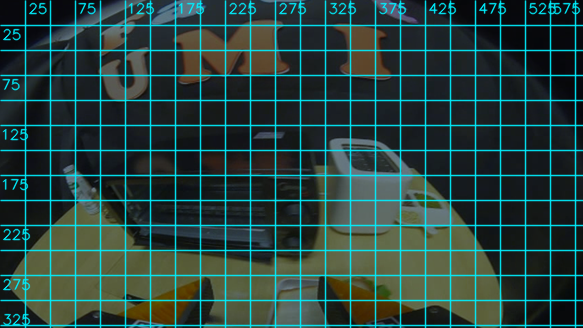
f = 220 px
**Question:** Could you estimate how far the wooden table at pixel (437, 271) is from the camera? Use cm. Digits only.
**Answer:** 28.6

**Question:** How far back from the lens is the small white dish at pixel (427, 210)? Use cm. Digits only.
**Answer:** 41.4

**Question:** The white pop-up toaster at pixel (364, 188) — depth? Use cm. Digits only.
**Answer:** 33.2

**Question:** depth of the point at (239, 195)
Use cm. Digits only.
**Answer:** 45.7

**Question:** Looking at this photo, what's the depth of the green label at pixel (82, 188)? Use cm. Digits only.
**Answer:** 41.4

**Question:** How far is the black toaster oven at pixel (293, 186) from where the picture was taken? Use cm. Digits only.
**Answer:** 25.0

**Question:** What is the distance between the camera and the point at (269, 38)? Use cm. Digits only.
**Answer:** 56.9

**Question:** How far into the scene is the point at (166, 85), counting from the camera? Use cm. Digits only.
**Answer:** 65.0

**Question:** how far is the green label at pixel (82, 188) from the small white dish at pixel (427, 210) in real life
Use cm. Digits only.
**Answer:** 87.2

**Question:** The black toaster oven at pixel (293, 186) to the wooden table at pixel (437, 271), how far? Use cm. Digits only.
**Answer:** 31.4

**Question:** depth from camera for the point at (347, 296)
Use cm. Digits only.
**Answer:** 9.7

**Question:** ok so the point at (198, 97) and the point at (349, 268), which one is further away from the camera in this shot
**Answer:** point at (198, 97)

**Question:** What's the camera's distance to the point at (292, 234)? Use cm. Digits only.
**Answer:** 29.4

